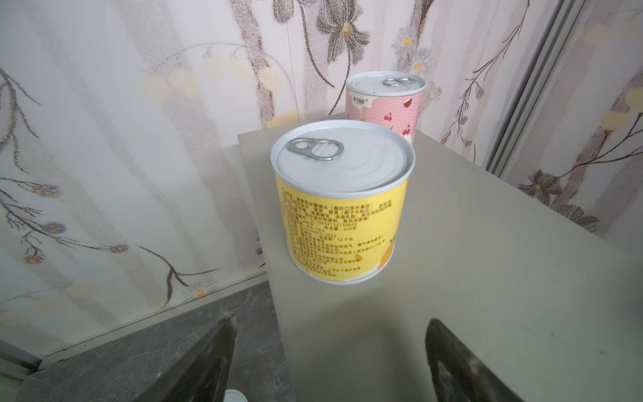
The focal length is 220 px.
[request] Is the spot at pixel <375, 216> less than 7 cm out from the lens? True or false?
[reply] false
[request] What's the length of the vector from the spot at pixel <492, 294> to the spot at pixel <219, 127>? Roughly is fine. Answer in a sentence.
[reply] The distance from the spot at pixel <492, 294> to the spot at pixel <219, 127> is 39 cm.
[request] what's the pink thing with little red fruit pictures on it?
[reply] a can with a pull tab
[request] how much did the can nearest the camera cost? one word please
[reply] unknown
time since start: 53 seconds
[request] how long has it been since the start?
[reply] 53 seconds
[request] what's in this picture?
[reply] two pull-tab cans, one yellow and one pink, sit on a plain grey surface in front of a wall with a floral and branch pattern.
